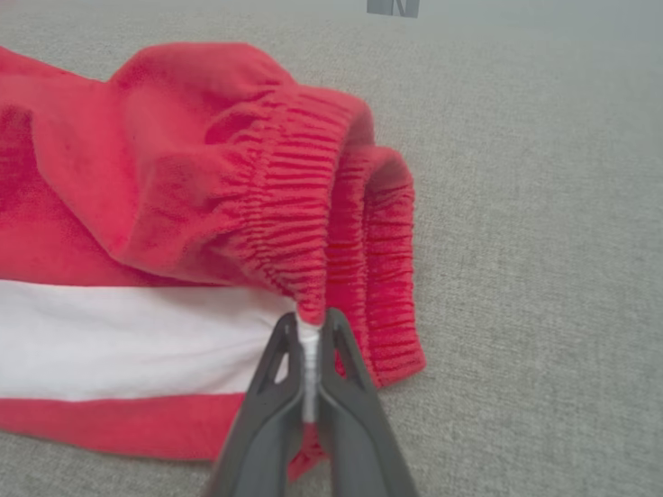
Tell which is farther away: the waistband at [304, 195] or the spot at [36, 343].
the spot at [36, 343]

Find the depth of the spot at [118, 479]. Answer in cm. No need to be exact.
about 11cm

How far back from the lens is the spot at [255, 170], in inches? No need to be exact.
about 4in

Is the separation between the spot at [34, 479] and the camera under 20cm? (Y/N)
Y

